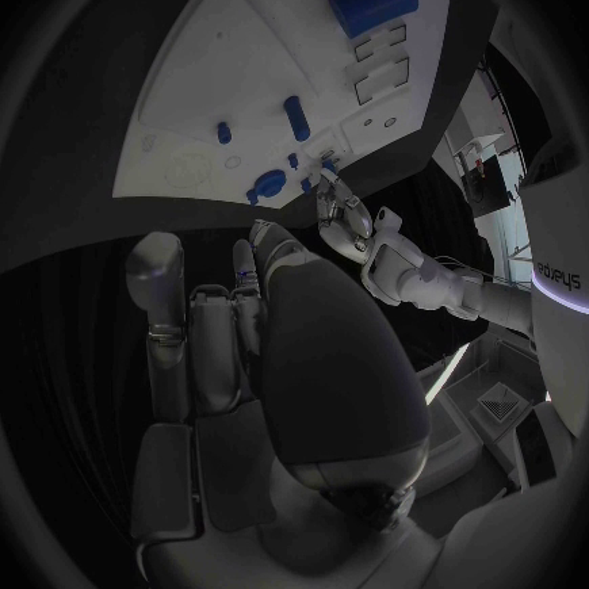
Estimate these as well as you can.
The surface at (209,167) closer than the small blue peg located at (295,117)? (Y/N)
N
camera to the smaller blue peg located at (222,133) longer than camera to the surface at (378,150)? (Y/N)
N
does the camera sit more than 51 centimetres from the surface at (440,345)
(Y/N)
Y
